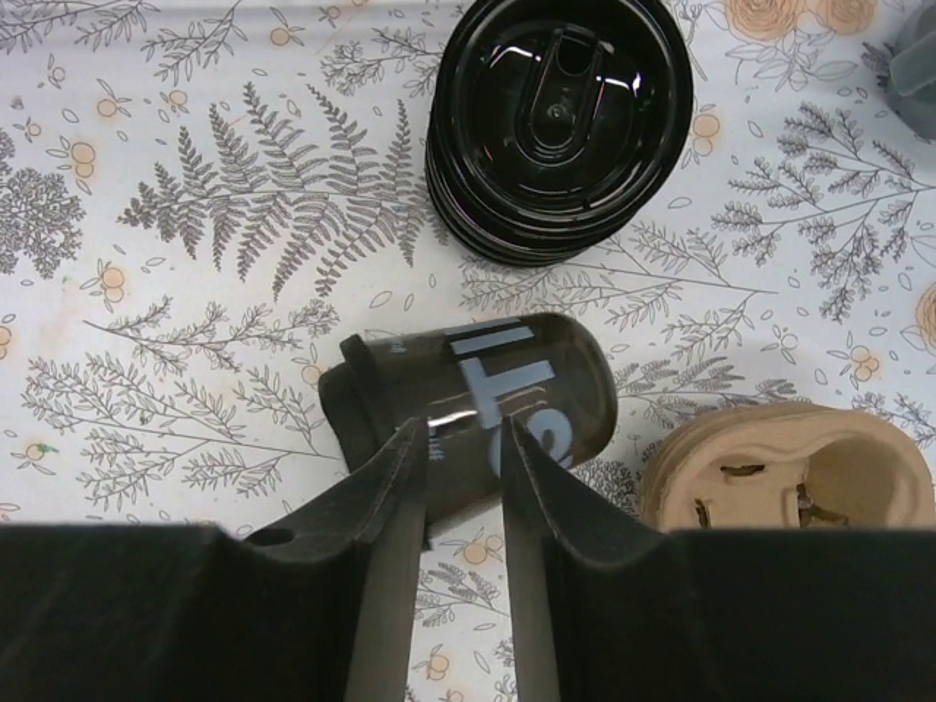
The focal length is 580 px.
Q: If the lid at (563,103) and the brown pulp cup carrier swapped places, would the lid end up farther right in the picture?
A: yes
Q: Would you be wrong to say the brown pulp cup carrier is in neither the centre nor the left of the picture?
A: no
